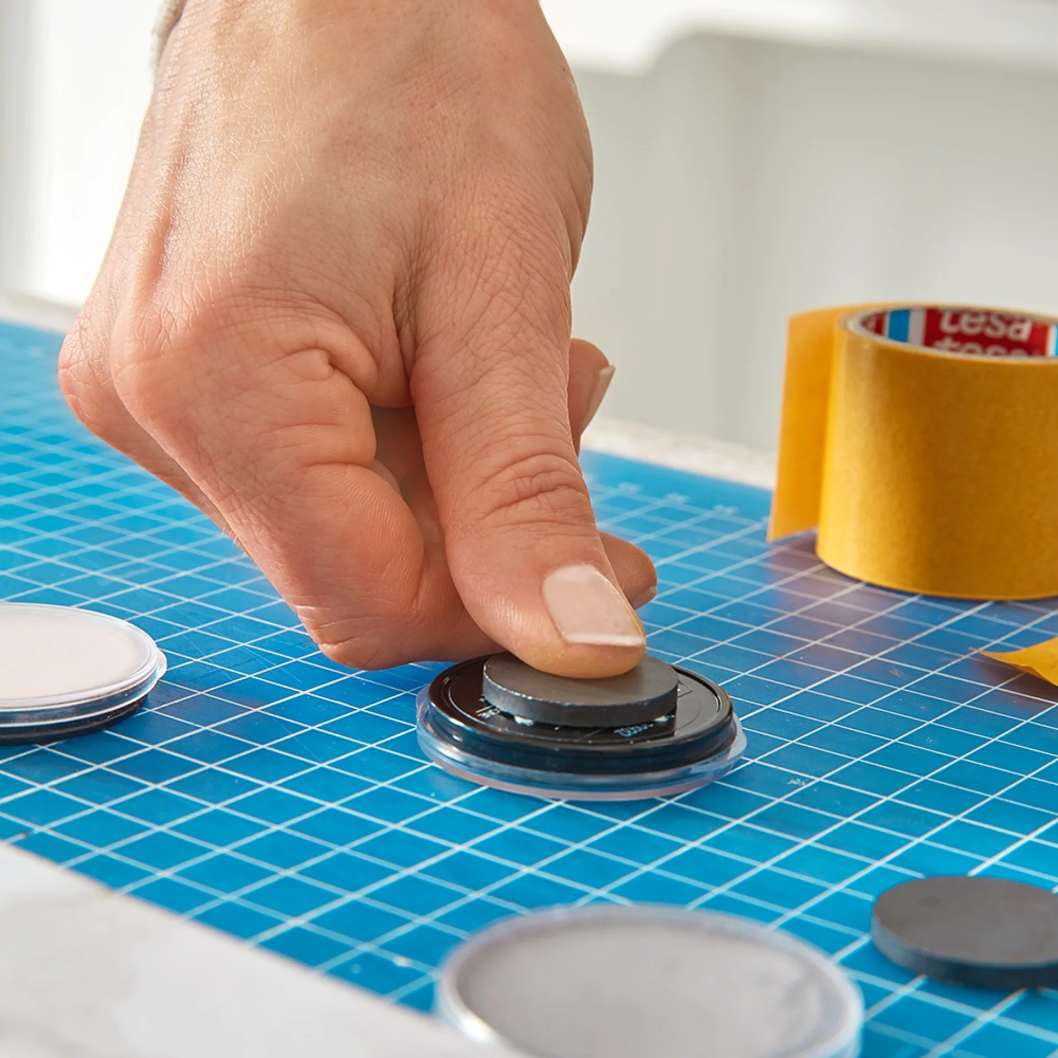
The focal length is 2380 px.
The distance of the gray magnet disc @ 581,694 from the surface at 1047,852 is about 7 centimetres.
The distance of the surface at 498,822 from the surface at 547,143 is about 13 centimetres.
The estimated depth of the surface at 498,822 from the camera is 35 centimetres.
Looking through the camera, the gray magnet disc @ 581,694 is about 37 centimetres away.
